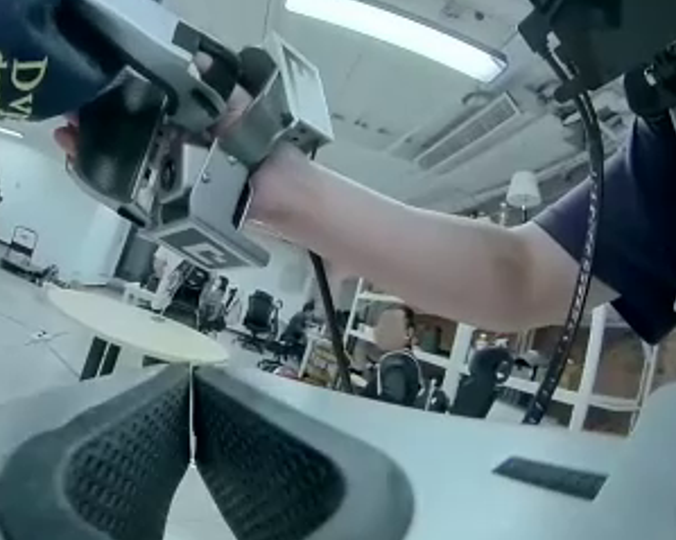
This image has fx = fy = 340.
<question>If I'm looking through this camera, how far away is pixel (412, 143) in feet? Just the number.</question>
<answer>10.8</answer>
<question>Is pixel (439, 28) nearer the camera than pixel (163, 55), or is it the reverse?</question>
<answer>pixel (163, 55)</answer>
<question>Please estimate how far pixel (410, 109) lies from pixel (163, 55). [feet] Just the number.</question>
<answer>9.9</answer>
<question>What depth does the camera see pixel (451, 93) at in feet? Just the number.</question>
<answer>8.2</answer>
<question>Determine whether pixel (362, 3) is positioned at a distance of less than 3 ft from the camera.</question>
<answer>No.</answer>
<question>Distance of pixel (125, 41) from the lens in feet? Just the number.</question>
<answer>0.4</answer>
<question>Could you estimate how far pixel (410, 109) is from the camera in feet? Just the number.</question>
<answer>9.2</answer>
